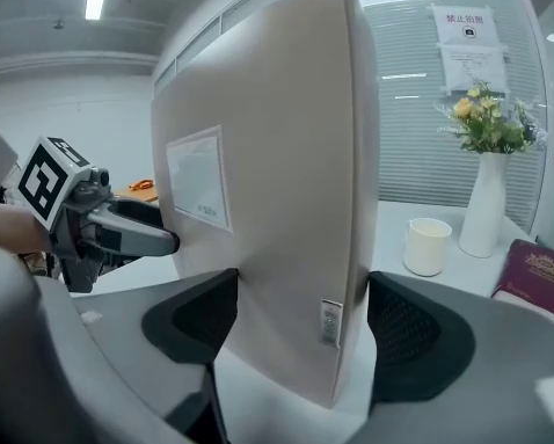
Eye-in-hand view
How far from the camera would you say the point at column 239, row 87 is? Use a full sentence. The depth of the point at column 239, row 87 is 6.0 cm.
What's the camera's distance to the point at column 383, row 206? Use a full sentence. The z-distance from the camera to the point at column 383, row 206 is 59.2 cm.
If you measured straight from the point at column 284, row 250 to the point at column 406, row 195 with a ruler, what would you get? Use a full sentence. Measured point to point, the point at column 284, row 250 and the point at column 406, row 195 are 91.5 cm apart.
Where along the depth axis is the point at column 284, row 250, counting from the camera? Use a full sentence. Measured from the camera, the point at column 284, row 250 is 7.4 cm away.
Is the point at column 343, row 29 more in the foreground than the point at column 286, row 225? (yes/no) yes
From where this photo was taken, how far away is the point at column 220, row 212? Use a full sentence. From the viewpoint of this photo, the point at column 220, row 212 is 9.9 cm away.
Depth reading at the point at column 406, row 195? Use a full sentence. From the viewpoint of this photo, the point at column 406, row 195 is 72.1 cm away.
